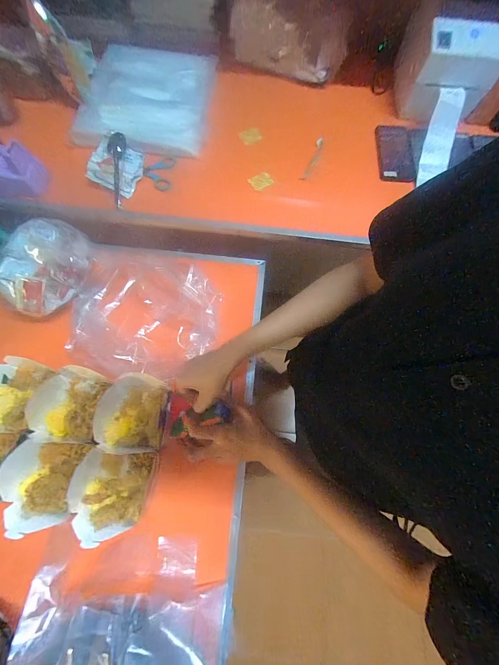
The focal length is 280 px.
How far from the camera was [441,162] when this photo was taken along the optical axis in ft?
2.122

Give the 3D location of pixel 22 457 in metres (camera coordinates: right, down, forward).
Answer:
(-0.381, 0.210, 0.468)

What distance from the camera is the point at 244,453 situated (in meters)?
0.449

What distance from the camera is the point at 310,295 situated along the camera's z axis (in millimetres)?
417

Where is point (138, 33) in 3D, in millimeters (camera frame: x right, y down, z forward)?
(-303, -816, 760)

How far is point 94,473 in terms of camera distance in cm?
45.7

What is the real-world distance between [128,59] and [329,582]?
49.37 inches

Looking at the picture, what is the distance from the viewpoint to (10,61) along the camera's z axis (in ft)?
1.977

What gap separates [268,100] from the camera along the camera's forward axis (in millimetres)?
728

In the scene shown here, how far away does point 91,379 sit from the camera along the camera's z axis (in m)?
0.521

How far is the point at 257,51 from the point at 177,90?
376mm

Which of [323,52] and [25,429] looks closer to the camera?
[25,429]

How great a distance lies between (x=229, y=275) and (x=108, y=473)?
0.460 meters

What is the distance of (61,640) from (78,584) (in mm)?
77

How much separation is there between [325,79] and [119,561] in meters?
1.169

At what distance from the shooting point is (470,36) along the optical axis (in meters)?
0.579

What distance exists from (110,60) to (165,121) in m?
0.245

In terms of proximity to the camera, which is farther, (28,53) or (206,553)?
(28,53)

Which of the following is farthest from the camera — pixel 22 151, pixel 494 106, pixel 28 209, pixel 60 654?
pixel 494 106

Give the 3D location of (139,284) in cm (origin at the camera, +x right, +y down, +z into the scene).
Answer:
(-23.7, -10.3, 59.9)

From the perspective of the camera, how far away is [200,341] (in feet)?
1.905

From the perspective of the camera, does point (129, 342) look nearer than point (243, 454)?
No

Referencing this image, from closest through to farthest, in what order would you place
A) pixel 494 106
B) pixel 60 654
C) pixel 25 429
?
pixel 60 654 < pixel 25 429 < pixel 494 106
